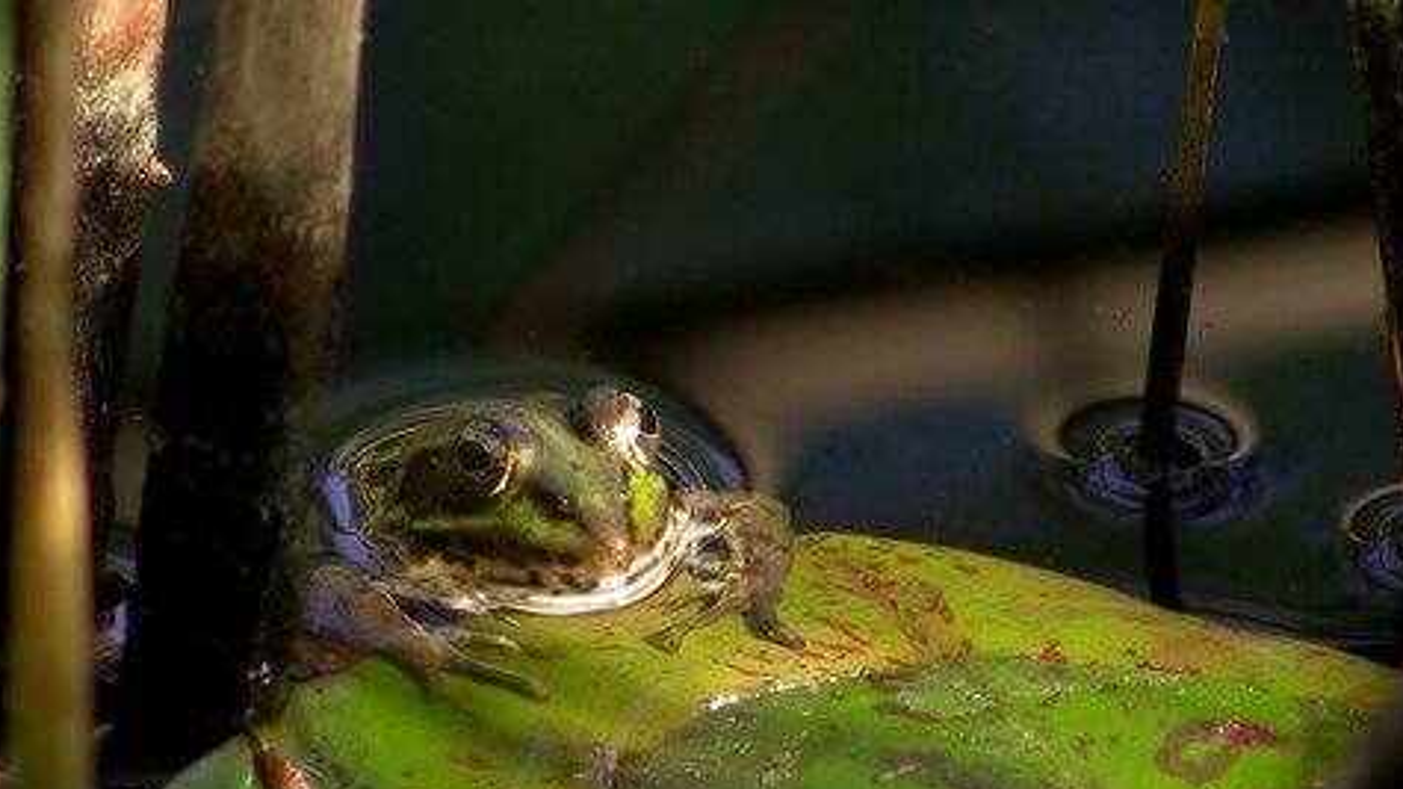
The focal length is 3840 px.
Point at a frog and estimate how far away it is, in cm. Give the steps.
Location: (533, 533)
Edge pixels: (308, 568), (787, 527)
Span in the image = √((787 - 308)² + (568 - 527)²) = 481 px
Real span ≈ 3.8 cm
Depth = focal length · real span / span in the image = 3840 · 3.8 / 481 = 30.3 cm
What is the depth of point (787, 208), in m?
0.346
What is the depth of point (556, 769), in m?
0.250
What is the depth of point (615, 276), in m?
0.338
